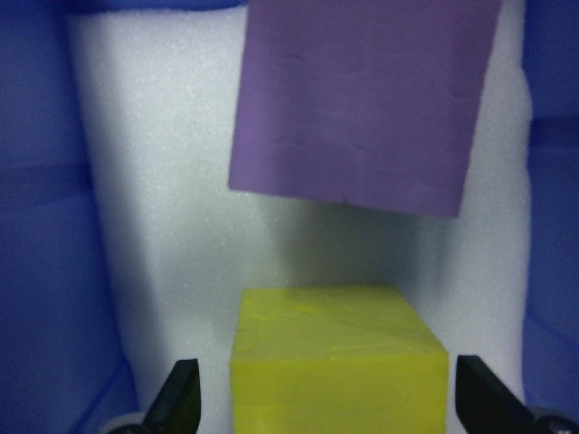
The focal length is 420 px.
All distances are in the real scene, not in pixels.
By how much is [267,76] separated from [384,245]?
92mm

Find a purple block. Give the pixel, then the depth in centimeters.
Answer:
(363,100), 10.2 centimeters

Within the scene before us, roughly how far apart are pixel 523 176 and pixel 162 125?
0.142 meters

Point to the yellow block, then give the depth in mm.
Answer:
(336, 361), 117 mm

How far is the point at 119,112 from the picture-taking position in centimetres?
15.7

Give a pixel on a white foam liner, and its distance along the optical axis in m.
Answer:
[163, 226], 0.164 m

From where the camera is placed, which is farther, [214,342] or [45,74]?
[214,342]

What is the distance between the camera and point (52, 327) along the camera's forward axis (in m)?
0.130

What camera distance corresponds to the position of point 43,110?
5.33 inches

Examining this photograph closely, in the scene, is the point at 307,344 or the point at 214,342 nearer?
the point at 307,344

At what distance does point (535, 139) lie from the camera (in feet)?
0.525

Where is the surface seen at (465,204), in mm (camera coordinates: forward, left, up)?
(167, -69, 5)

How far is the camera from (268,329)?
13.5 cm

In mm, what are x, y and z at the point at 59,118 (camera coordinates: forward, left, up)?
(143, 80, 34)

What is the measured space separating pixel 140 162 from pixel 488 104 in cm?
13.5

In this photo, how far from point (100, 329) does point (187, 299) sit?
33 millimetres

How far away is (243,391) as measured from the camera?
118 mm

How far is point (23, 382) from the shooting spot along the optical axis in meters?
0.117

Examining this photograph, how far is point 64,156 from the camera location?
0.145m

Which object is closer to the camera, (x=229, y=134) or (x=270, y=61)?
(x=270, y=61)
